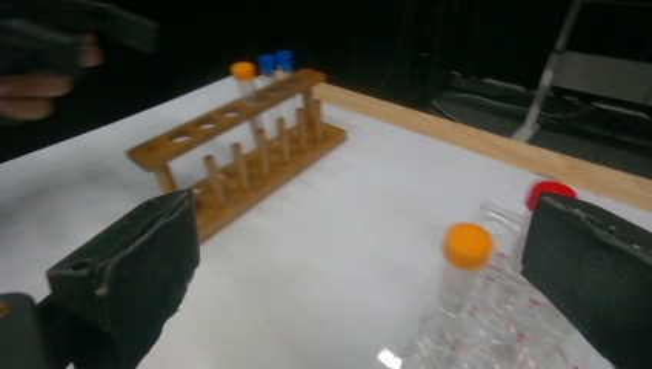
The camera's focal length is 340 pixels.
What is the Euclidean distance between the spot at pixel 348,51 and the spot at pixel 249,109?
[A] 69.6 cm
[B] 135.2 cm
[B]
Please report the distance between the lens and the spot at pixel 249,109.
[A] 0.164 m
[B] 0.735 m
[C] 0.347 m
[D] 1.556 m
[C]
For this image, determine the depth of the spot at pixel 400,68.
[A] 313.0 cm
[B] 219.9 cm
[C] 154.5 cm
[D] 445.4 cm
[C]
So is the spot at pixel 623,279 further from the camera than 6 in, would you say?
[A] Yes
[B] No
[B]
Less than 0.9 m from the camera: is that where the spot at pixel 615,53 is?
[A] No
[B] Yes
[A]
